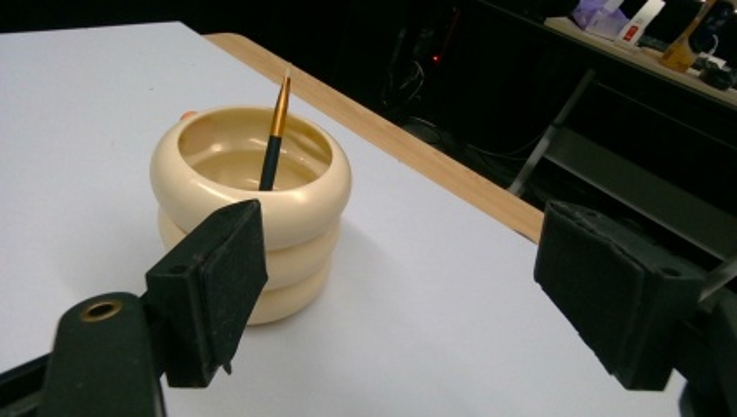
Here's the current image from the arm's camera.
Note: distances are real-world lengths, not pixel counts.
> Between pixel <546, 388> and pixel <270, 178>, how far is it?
~21.8 cm.
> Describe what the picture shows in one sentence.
Between and beyond the dark jaws of an open gripper, a cream-coloured ribbed cup holding a thin brush stands on a white tabletop, with a dark, cluttered area behind.
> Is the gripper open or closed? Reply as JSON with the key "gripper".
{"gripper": "open"}
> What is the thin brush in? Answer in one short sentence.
The thin brush is in the cream-coloured cup.
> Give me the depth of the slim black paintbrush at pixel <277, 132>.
~22.1 cm.
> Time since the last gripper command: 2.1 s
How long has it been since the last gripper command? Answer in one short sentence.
It has been 2.1 s since the last gripper command.
